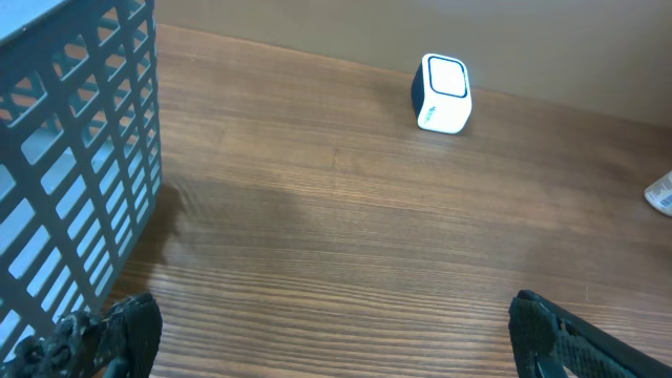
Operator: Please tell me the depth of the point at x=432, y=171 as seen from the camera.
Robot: 54cm
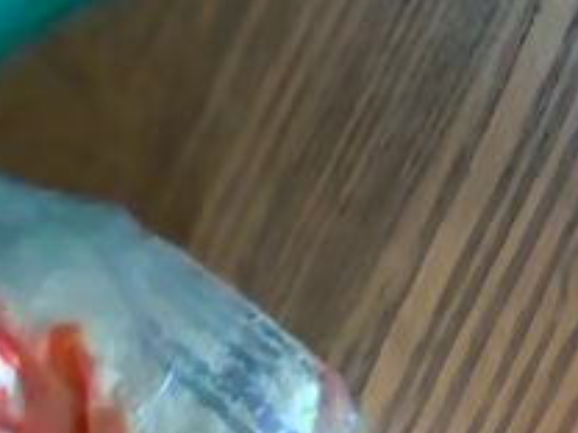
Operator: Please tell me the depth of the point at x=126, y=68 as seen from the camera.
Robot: 12cm
